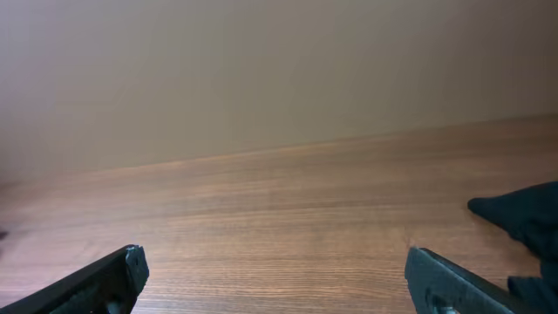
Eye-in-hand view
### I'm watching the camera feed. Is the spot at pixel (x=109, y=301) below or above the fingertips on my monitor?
below

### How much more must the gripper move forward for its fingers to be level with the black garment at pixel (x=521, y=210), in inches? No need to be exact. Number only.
8

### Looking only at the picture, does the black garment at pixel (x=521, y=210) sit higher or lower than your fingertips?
higher

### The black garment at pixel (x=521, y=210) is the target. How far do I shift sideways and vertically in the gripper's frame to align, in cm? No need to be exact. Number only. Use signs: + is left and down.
-28, 12

